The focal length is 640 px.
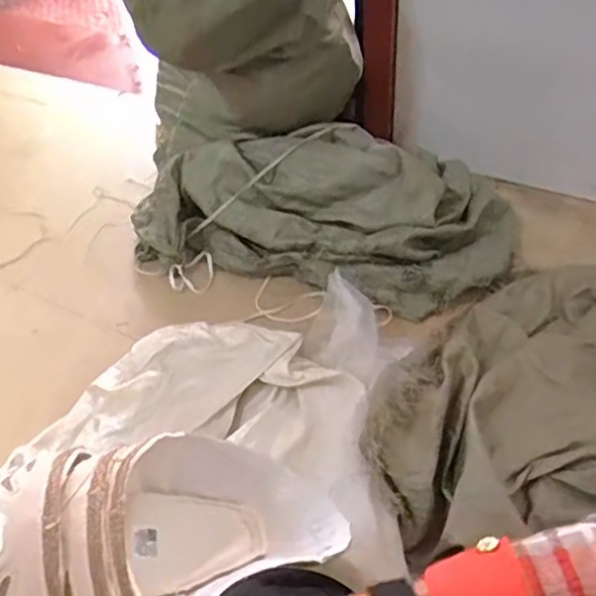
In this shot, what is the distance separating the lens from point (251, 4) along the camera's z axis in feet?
3.700

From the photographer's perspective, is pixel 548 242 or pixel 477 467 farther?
pixel 548 242

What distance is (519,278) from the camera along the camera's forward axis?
4.016 feet

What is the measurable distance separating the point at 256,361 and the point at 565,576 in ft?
2.462

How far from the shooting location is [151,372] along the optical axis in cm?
100.4

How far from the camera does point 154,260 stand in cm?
130.1

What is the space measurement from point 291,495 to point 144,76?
87.33 inches

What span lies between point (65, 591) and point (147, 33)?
0.922 meters

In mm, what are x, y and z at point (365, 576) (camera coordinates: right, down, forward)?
(83, 342, 790)

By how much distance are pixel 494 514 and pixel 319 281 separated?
0.562 meters

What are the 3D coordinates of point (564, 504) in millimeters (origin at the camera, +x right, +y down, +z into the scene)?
(349, 271, 840)

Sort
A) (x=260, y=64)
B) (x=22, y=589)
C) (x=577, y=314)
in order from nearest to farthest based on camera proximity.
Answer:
(x=22, y=589) → (x=577, y=314) → (x=260, y=64)

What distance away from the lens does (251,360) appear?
3.402 feet

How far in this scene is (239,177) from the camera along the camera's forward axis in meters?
1.278

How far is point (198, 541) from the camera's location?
542mm

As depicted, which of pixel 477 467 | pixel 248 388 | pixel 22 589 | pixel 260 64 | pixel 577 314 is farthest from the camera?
pixel 260 64

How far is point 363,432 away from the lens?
89.1 centimetres

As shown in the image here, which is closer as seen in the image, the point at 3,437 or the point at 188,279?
the point at 3,437

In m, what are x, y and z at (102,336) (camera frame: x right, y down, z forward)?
(-0.359, 0.070, 1.188)

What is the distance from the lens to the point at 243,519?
0.574m

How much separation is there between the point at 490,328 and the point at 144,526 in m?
0.779

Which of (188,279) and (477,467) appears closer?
(477,467)

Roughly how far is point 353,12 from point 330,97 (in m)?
0.205
